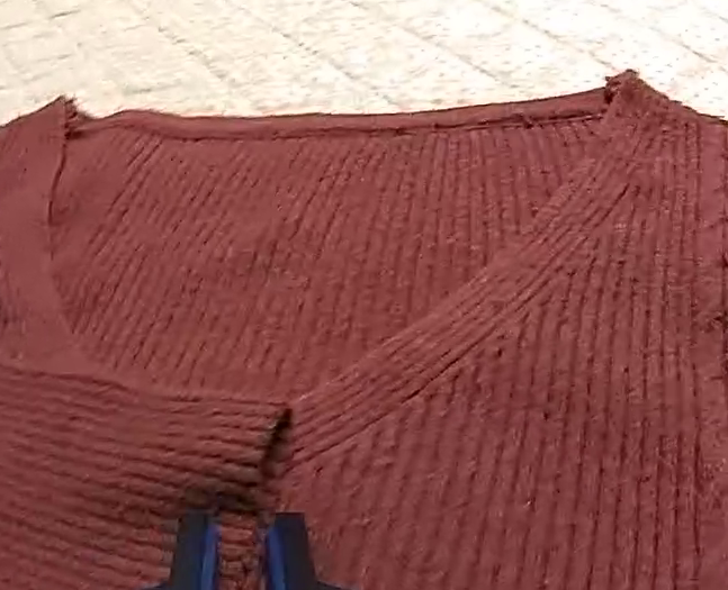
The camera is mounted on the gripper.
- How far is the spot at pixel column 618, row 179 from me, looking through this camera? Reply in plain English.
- Along the camera's viewing axis, the spot at pixel column 618, row 179 is 16.6 cm out.
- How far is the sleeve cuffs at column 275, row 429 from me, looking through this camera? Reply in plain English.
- Along the camera's viewing axis, the sleeve cuffs at column 275, row 429 is 13.4 cm out.
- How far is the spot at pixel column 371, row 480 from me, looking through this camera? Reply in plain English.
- Along the camera's viewing axis, the spot at pixel column 371, row 480 is 13.1 cm out.
